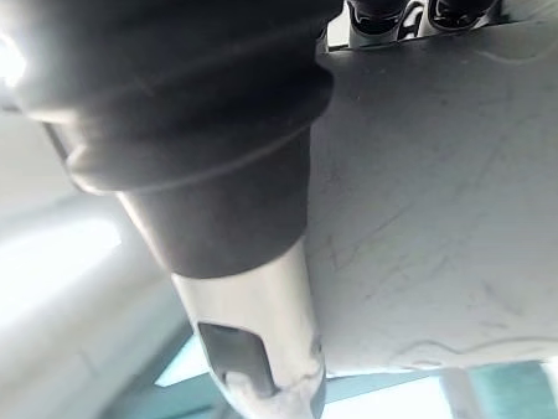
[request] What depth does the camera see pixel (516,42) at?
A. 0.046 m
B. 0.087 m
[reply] B
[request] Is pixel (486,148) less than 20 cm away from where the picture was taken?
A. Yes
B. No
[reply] A
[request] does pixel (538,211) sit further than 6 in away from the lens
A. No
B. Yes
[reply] A
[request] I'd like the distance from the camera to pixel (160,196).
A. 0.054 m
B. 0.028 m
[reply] A
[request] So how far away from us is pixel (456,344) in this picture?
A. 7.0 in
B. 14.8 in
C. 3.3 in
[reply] C
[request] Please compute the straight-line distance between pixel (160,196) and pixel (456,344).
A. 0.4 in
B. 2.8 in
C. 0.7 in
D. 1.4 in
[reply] B
